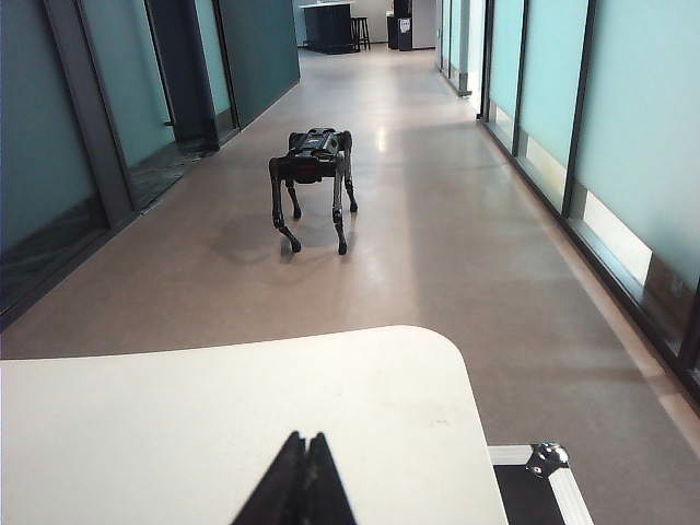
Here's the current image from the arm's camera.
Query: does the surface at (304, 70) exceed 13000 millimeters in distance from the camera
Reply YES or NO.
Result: NO
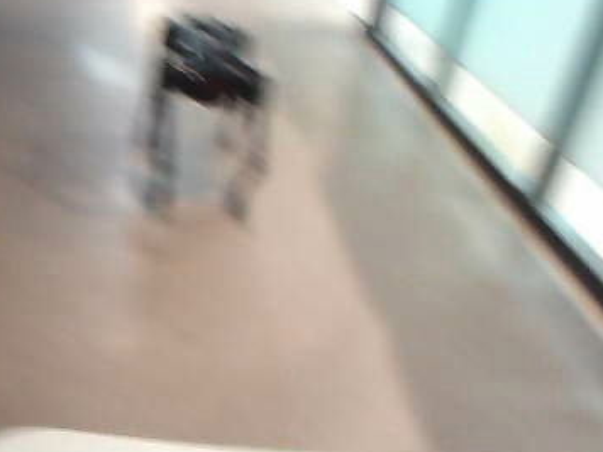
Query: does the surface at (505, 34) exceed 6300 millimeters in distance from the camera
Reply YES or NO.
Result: NO
